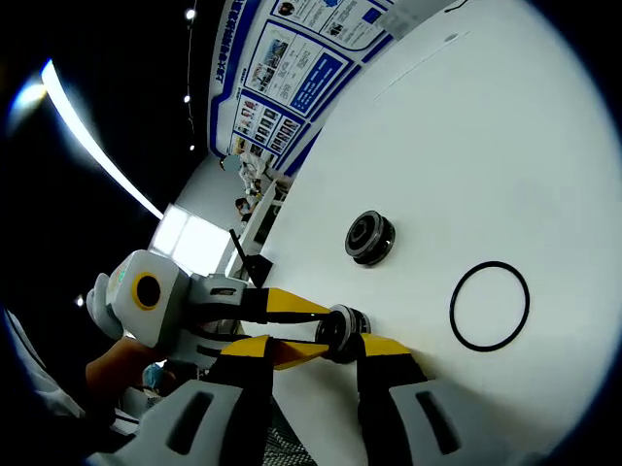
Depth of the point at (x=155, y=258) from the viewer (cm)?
12.0 cm.
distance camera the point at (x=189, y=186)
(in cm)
380.6 cm.
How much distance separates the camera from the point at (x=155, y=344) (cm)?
9.5 cm.
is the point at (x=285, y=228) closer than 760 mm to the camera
Yep.
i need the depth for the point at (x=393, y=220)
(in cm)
16.2 cm.
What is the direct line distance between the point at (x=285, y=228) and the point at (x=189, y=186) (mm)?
4405 mm.
